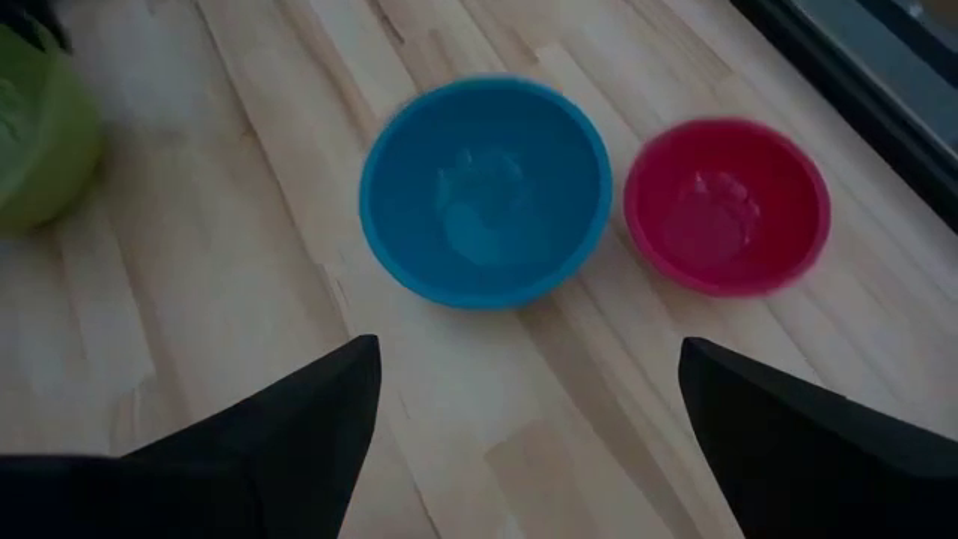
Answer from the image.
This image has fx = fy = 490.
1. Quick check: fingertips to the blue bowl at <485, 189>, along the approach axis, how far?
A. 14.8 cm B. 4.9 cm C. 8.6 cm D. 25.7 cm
D
